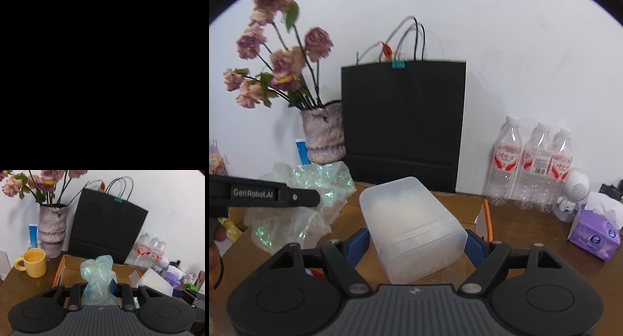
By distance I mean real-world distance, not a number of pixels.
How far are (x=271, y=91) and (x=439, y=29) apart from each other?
1.403ft

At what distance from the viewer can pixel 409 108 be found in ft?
1.10

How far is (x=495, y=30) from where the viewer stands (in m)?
0.29

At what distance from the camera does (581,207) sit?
0.34 meters

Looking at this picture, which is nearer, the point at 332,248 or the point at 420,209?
the point at 332,248

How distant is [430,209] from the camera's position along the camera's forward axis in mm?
135

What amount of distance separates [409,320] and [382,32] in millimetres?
529

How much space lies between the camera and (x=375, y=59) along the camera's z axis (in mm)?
394

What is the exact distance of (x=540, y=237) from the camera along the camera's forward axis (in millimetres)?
366

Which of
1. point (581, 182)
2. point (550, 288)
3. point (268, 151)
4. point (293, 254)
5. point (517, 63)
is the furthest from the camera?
point (268, 151)

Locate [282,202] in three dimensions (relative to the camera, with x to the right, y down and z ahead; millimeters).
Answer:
(-100, 12, 119)

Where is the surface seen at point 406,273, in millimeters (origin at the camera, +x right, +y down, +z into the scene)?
(-6, 53, 110)

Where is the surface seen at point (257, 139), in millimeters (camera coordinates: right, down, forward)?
(-785, -231, 688)

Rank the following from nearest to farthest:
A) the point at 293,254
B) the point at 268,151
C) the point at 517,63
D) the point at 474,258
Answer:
1. the point at 293,254
2. the point at 474,258
3. the point at 517,63
4. the point at 268,151

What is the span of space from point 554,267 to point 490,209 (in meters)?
0.41

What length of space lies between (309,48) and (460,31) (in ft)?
1.06

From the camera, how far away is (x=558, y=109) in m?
0.34

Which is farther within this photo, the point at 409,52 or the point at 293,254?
the point at 409,52

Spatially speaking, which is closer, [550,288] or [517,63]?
[550,288]

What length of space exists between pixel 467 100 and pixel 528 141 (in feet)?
0.58

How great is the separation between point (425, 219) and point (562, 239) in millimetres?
420

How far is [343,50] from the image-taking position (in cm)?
40.0

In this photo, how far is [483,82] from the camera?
371 millimetres
